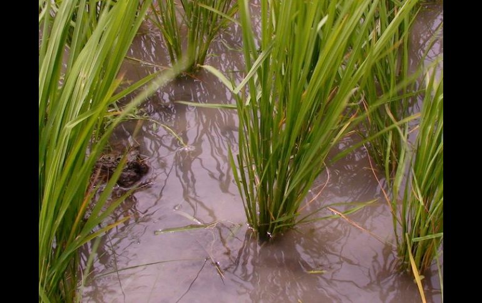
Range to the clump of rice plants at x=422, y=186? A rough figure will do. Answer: 1.6 meters.
